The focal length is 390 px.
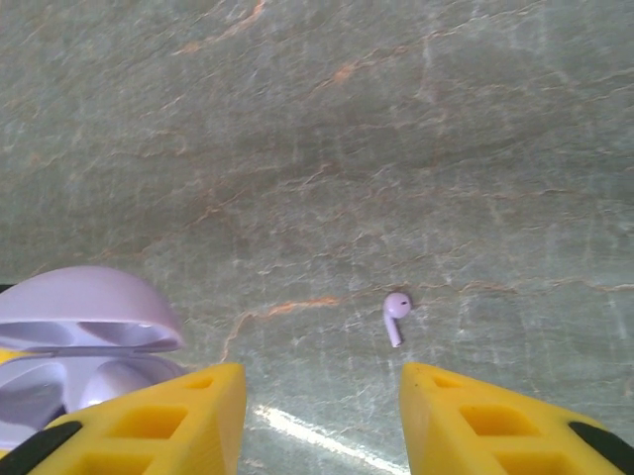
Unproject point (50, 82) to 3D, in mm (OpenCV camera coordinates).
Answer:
(-319, -179, 452)

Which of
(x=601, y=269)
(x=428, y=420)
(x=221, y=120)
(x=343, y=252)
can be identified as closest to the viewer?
(x=428, y=420)

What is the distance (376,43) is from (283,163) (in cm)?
11.2

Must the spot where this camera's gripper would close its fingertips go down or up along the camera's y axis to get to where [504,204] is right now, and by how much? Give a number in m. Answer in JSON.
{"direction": "up", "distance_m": 0.053}

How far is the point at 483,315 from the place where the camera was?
22.5 centimetres

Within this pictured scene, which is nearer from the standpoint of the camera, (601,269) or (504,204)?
(601,269)

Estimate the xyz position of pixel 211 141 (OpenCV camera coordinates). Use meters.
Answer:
(-0.094, -0.080, 0.333)

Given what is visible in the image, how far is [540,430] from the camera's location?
60 mm

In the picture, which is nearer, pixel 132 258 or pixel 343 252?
pixel 343 252

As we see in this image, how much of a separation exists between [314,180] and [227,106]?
0.113 meters

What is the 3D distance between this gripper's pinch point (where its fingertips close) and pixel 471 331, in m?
0.161

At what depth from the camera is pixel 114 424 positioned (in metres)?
0.064

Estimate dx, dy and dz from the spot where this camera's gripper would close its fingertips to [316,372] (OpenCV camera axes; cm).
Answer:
(-0.3, 5.9, 16.9)

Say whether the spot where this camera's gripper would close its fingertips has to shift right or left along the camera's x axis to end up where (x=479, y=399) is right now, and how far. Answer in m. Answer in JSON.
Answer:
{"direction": "right", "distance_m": 0.029}

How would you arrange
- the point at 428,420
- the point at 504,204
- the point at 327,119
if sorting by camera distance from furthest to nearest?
the point at 327,119 → the point at 504,204 → the point at 428,420

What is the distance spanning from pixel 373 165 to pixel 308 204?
55mm

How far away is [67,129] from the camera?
424 mm

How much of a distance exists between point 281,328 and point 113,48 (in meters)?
0.356

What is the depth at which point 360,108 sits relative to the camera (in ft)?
0.916

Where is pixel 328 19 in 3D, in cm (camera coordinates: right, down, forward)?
(0.6, -16.9, 30.2)

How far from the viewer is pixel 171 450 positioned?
56mm

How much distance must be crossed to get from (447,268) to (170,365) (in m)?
0.183

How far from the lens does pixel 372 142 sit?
0.271 metres

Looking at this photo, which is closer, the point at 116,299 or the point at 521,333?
the point at 116,299

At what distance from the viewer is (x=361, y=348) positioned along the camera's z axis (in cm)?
25.2

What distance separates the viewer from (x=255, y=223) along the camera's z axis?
30.1cm

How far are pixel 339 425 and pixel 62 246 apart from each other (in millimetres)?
333
